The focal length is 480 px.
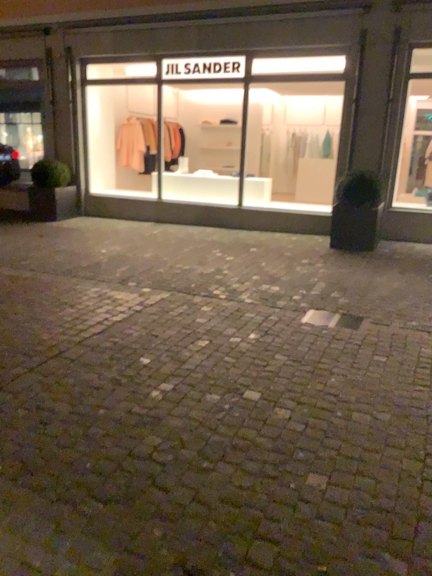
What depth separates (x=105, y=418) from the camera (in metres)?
2.53

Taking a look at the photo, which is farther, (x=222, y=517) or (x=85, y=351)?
(x=85, y=351)

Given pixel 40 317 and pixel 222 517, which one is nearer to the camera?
pixel 222 517

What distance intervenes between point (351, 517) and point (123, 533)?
88cm

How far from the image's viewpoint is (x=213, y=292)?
15.7 ft

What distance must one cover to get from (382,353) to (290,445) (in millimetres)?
1396

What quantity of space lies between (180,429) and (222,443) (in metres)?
0.24

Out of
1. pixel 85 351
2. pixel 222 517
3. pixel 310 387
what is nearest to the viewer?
pixel 222 517

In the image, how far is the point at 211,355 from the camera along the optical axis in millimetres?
3324

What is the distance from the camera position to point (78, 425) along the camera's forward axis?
2.47m

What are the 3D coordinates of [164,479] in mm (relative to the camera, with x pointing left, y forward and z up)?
(220, 2088, -856)

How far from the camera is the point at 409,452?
228 cm

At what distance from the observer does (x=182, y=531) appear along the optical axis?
1825mm

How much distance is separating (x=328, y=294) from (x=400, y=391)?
2000mm

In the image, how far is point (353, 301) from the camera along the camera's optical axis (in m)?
4.59

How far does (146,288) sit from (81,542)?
10.6ft

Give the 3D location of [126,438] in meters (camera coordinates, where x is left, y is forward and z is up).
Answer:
(0.44, 2.36, -0.77)

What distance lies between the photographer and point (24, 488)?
2.03 metres

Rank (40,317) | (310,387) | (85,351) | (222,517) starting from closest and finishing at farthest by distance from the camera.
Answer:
(222,517), (310,387), (85,351), (40,317)

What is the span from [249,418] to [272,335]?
4.07ft

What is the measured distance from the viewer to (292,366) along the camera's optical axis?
317 cm

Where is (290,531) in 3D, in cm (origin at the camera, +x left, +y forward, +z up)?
(-29, 183, -95)
